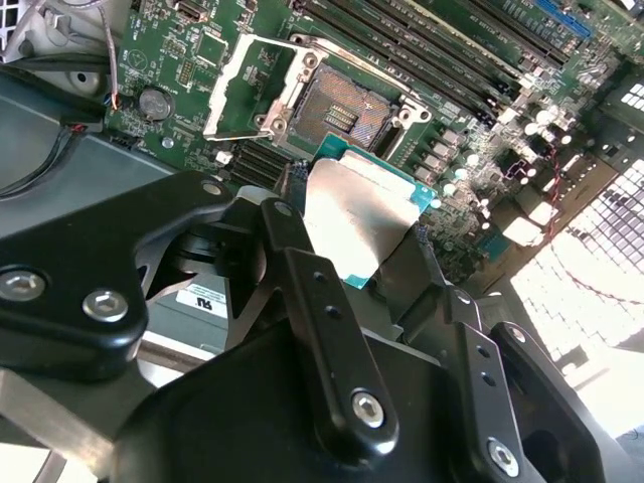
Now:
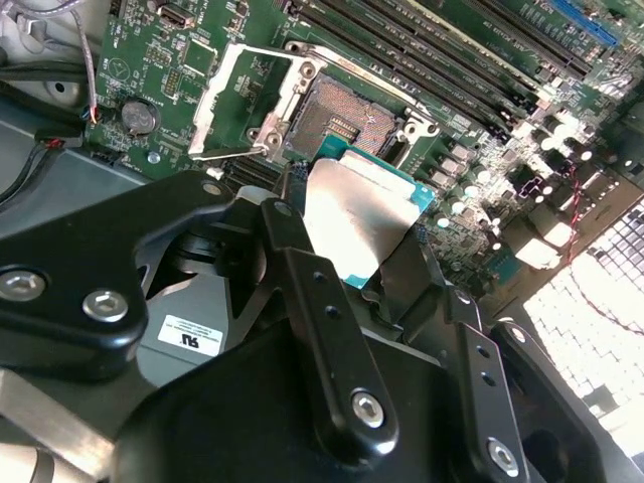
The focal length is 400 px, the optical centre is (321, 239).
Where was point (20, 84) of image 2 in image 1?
[45, 74]
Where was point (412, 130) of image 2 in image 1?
[406, 116]
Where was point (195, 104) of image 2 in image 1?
[207, 91]
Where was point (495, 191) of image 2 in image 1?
[484, 174]
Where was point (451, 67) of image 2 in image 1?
[441, 58]
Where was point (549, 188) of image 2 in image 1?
[533, 170]
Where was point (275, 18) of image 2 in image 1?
[281, 13]
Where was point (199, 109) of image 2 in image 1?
[214, 92]
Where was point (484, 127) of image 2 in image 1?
[472, 113]
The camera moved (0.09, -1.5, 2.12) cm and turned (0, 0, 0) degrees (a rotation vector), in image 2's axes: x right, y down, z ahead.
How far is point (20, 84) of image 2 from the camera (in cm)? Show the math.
Same point in image 1: (45, 74)
Lens distortion: small
Corrected for the turn = (45, 74) rotated by (0, 0, 0) degrees = (45, 74)
Shift in x = 45 - 20 = 25 px
Pixels from centre = 45 - 321 = -276 px
Depth = (focal length * move right - pixels from centre * move ahead) / shift = (400 * 0.09 - (-276) * 2.12) / 25 = (36 - (-585.12)) / 25 = 621.12 / 25 = 24.8 cm
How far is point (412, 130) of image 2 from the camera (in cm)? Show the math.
Same point in image 1: (406, 116)
Lens distortion: small
Corrected for the turn = (406, 116) rotated by (0, 0, 0) degrees = (406, 116)
Shift in y = 116 - 130 = -14 px
Pixels from centre = 116 - 239 = -123 px
Depth = (focal length * move down - pixels from centre * move ahead) / shift = (400 * (-1.5) - (-123) * 2.12) / (-14) = (-600 - (-260.76)) / (-14) = -339.24 / (-14) = 24.2 cm
